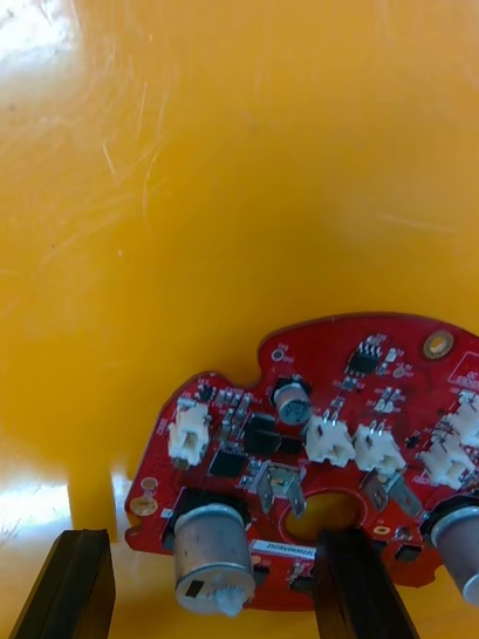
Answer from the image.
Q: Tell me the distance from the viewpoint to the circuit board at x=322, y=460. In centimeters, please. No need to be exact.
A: 9 cm from the camera.
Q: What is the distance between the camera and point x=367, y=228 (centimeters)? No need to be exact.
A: The camera is 10 cm from point x=367, y=228.
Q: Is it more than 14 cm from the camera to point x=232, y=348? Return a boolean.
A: False
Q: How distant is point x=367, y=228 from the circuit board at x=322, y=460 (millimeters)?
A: ~47 mm
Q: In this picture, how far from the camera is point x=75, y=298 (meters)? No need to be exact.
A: Approximately 0.09 m.
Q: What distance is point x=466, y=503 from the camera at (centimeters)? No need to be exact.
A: Depth: 11 cm.
